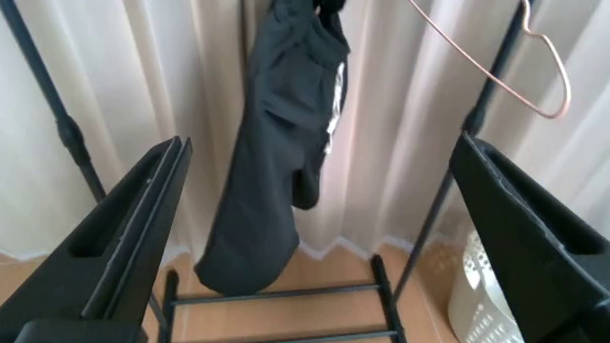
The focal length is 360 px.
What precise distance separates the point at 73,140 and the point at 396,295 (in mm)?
1035

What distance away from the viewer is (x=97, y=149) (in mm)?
937

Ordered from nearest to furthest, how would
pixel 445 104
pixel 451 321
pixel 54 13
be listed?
pixel 54 13, pixel 445 104, pixel 451 321

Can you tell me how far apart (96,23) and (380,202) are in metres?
0.941

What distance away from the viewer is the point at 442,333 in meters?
1.241

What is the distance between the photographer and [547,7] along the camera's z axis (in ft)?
2.701

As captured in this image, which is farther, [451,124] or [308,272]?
[308,272]

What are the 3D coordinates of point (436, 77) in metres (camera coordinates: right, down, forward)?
(0.348, -0.251, 0.970)

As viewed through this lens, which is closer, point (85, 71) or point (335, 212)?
point (85, 71)

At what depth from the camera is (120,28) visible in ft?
2.376

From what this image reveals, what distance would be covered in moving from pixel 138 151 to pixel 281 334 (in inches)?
29.18

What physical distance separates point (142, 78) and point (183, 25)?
0.540 feet

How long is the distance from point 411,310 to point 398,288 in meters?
0.183

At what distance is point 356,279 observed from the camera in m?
1.378

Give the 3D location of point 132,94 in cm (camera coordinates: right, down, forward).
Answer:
(-40.6, -18.2, 83.5)

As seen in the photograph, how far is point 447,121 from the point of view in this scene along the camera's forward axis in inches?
41.65

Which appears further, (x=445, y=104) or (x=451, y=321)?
(x=451, y=321)

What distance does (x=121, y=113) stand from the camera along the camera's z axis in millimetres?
866

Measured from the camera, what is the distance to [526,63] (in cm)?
93.0

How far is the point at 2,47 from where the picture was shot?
0.723 m

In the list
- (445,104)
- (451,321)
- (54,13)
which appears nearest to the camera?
(54,13)

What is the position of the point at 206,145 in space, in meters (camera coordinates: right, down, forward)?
(-0.272, -0.074, 0.993)

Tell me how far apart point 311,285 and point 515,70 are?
3.104 ft
